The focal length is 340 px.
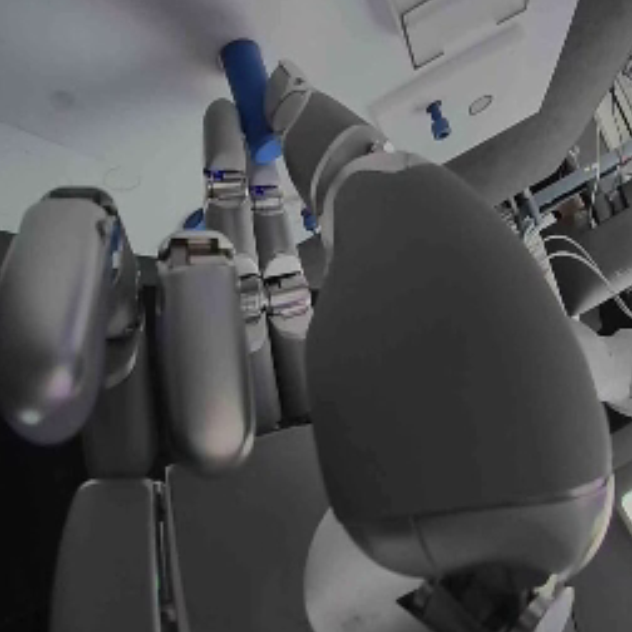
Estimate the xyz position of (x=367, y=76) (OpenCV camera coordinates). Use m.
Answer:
(0.029, -0.110, 0.172)

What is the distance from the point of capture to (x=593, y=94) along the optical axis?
11.49 inches

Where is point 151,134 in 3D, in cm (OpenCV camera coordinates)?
(-9.0, -7.4, 15.7)

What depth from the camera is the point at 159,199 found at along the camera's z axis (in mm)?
217

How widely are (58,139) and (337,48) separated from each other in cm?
14.8

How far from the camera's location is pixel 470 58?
172 mm

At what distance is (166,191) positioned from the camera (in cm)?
21.2

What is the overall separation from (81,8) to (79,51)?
0.02m

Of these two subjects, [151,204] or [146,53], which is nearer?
[146,53]

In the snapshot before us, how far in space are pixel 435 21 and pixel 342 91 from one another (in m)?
0.07

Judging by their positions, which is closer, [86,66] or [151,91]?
[86,66]

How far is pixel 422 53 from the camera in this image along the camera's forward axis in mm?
138

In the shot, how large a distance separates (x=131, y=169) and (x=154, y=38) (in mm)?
84

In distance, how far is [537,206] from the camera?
3.991ft

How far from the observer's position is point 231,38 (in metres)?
0.12

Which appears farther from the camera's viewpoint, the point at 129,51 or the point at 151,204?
the point at 151,204

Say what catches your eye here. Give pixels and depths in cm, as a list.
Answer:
- blue peg (249, 91): 11.4 cm

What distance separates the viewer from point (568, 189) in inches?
46.15
